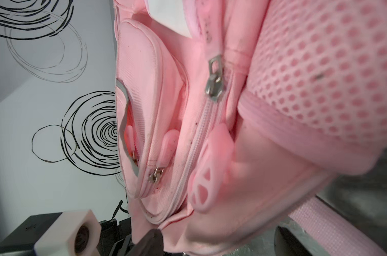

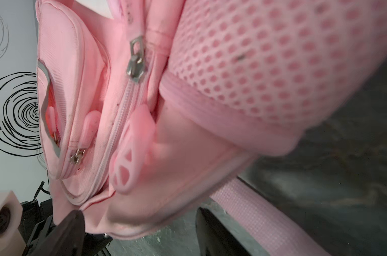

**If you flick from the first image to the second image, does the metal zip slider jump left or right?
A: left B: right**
A

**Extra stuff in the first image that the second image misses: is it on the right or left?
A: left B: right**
A

